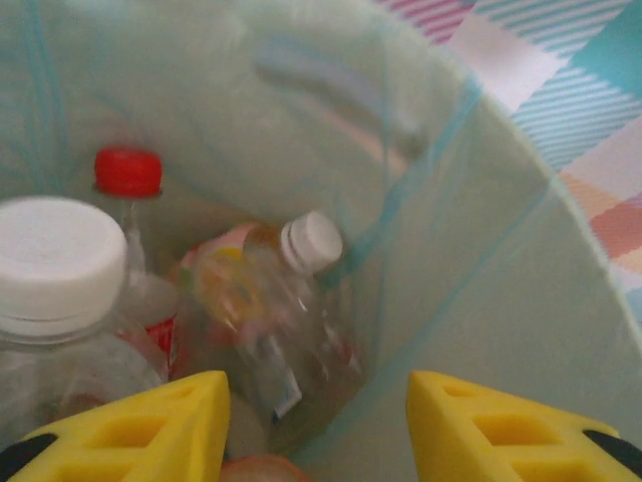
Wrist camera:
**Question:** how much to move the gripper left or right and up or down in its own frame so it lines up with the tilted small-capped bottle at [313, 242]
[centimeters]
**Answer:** You'd move 0.1 centimeters to the left and 2.1 centimeters down.

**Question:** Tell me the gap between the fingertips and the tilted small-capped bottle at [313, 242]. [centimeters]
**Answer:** It's 12.5 centimeters.

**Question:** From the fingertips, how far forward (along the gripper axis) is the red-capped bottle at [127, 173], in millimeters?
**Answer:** 113 millimeters from the fingertips.

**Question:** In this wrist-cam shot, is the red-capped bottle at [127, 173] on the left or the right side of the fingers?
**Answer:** Going by the photo, left.

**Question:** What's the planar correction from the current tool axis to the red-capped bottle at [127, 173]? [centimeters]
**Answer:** Aligning the claw with the red-capped bottle at [127, 173] in the gripper frame takes 8.9 centimeters to the left and 2.0 centimeters up.

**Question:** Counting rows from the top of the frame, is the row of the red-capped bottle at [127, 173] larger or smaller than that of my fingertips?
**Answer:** The row number is smaller for the red-capped bottle at [127, 173].

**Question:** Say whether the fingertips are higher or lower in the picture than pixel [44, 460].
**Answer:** The fingertips are higher in the picture.

